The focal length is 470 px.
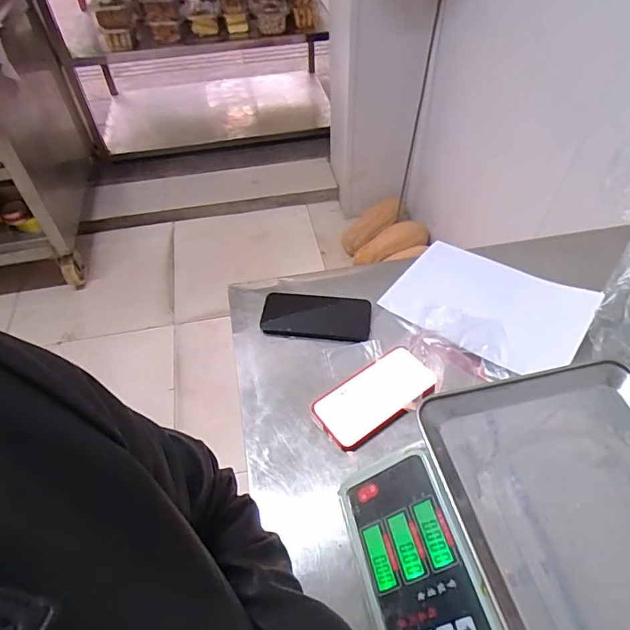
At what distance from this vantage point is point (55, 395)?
19.4 centimetres

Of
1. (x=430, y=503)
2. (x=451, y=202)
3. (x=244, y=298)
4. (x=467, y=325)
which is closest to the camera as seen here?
(x=430, y=503)

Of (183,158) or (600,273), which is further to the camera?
(183,158)

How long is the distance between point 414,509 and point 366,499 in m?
0.055

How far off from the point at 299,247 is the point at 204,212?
1.473 feet

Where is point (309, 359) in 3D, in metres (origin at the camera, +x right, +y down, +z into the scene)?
(-0.008, 0.062, 0.651)

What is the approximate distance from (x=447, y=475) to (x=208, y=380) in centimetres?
125.6

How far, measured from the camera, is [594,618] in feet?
1.169

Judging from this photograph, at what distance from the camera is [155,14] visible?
6.171 ft

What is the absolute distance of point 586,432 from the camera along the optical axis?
0.451 m

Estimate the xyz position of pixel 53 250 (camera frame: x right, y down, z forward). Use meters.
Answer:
(-0.894, -0.221, 1.608)

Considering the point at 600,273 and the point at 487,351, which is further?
the point at 600,273

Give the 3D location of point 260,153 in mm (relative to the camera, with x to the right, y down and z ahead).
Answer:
(-251, -745, 2165)

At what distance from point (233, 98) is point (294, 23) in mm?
537

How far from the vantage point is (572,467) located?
43.1 cm

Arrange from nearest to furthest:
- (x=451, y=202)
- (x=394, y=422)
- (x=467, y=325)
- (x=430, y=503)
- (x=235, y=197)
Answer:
(x=430, y=503), (x=394, y=422), (x=467, y=325), (x=451, y=202), (x=235, y=197)

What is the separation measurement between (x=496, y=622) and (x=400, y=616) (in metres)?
0.085

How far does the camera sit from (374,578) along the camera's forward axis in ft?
1.455

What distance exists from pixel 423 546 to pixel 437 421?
113 mm

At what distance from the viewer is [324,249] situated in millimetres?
1951

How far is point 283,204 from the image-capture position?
2.034 meters

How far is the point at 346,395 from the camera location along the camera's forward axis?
1.985 feet

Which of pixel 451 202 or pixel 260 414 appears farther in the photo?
pixel 451 202
